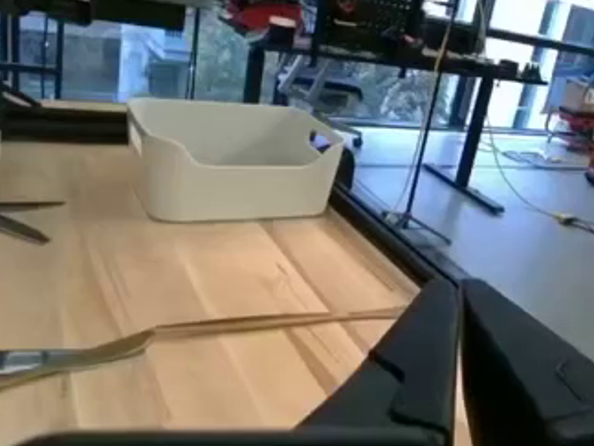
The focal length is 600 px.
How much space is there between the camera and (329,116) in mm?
3912

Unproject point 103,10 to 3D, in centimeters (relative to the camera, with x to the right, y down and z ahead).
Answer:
(-31.7, -35.5, 104.3)

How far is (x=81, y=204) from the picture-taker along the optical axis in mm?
575

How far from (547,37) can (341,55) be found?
2.903 meters

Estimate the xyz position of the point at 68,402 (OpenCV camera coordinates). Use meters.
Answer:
(-0.120, 0.096, 0.345)

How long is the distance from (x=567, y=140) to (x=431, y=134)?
5.185 ft

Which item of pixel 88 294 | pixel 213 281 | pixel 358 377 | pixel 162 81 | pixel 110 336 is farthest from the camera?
pixel 162 81

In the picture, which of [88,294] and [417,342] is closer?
[417,342]

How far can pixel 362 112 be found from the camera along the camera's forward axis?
4001mm

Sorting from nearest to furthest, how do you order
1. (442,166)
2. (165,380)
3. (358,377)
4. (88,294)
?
(358,377), (165,380), (88,294), (442,166)

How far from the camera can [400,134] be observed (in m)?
4.226

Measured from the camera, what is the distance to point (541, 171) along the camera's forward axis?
4285 mm

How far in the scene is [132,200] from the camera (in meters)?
0.599

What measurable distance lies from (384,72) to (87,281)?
367.8cm

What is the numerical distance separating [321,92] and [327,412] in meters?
3.794

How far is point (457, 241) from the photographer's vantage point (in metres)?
2.866

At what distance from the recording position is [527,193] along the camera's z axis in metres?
3.752

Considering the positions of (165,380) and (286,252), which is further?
(286,252)

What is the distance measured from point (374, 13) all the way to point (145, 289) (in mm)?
2239

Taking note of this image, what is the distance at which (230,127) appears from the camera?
0.674 metres

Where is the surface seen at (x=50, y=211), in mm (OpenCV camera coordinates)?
(-209, -10, 554)

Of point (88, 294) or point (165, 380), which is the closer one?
point (165, 380)

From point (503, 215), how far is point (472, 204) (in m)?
0.194
